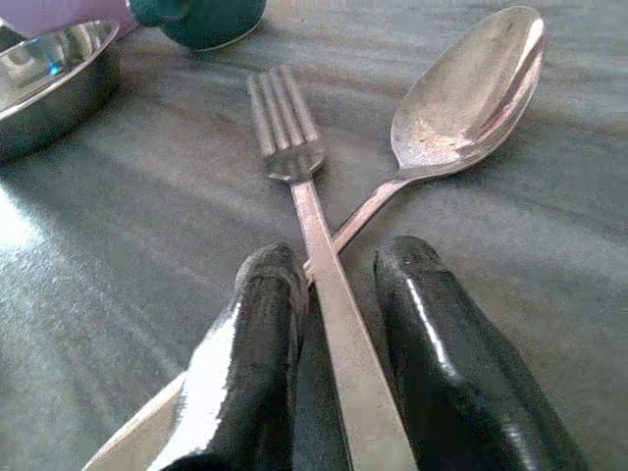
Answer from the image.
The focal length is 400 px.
> Point (80, 283) is how far from the camera? (in centimetres) A rough figure will do.
14 cm
> In this picture, how far from the camera is point (162, 299)? (in centimetres) A rough figure will do.
12 cm
> Report the depth value at point (519, 284). (in centimetres) A rough figure will do.
9 cm
> What's the camera's distance to point (609, 199)? (in centimetres) A rough figure will do.
10 cm
> State how much farther from the camera point (19, 110) is than point (364, 322). (in centimetres) A rough figure will do.
10 cm
> If you stretched a string from point (80, 283) straight to point (364, 322), how long would it be? (in centimetres) A rough figure will do.
10 cm
> How far is point (162, 299) away from point (209, 165)? (in centimetres) A rough figure will do.
7 cm
> Compute the norm of the vector from point (19, 110) to point (609, 199). (in centimetres) A rough figure will do.
25 cm
